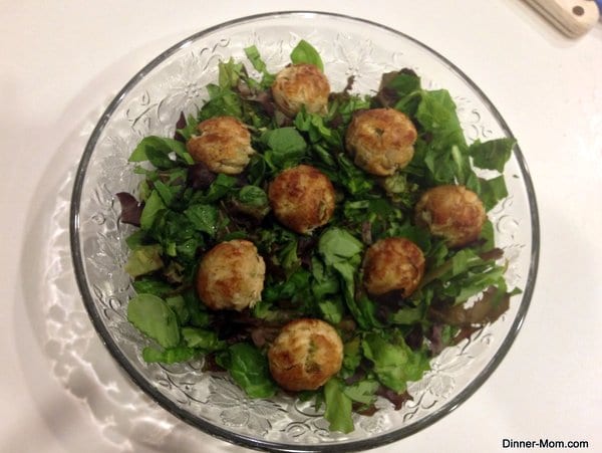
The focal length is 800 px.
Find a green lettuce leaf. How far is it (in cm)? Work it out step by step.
Pixel: (154, 319)
Opposite edges: (132, 297), (179, 343)
Size in pixels = sqrt((179 - 132)^2 + (343 - 297)^2) = 66 px
Real size: about 3.7 cm
Depth = focal length * real size / size in pixels = 800 * 3.7 / 66 = 44.8 cm
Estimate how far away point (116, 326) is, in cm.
47.0
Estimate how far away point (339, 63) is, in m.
0.57
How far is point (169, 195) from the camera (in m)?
0.49
